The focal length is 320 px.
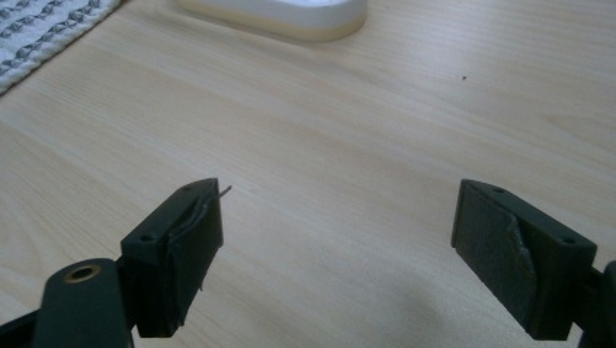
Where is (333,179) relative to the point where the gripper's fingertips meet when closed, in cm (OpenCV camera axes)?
(0.4, -0.4, 4.1)

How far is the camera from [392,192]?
146mm

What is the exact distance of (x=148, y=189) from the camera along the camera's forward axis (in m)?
0.162

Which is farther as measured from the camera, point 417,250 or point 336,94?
point 336,94

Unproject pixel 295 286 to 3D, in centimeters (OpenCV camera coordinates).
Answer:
(-0.5, 4.6, 12.8)

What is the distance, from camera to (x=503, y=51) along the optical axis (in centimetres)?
19.0

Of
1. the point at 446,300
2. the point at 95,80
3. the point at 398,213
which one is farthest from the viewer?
the point at 95,80

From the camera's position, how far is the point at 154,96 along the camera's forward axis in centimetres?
20.1

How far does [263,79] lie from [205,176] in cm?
7.5

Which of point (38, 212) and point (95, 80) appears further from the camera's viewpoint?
point (95, 80)

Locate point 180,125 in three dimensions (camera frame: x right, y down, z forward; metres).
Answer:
(-0.074, -0.028, 0.185)

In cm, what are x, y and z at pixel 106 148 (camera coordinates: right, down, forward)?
(-11.6, -1.5, 18.1)

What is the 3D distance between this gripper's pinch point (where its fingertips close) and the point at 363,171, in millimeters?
46

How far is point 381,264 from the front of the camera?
129mm

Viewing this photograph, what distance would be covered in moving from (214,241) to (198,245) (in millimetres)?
11

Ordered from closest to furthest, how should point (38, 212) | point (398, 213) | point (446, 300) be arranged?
1. point (446, 300)
2. point (398, 213)
3. point (38, 212)

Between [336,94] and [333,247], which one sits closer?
[333,247]

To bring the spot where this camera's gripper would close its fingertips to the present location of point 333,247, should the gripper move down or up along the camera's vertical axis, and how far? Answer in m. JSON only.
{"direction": "down", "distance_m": 0.025}

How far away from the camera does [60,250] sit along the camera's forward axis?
0.149 meters

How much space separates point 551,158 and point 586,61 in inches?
3.08

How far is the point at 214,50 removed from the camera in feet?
0.727

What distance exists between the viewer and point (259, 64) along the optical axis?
0.208 metres

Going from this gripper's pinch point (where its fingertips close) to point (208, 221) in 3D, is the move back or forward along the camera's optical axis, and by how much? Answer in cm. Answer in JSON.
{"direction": "back", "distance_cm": 2.9}

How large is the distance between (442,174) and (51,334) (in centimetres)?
14.6

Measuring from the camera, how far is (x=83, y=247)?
14.8 centimetres

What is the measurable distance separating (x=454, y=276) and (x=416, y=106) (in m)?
0.092

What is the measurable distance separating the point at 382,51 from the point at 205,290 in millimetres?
172
